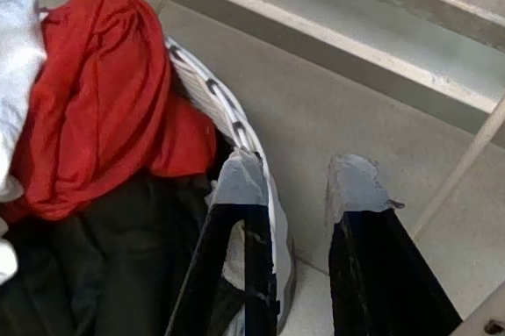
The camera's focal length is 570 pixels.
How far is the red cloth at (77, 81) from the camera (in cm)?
39.0
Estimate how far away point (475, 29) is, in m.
0.461
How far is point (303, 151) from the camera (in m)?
0.732
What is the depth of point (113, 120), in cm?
38.3
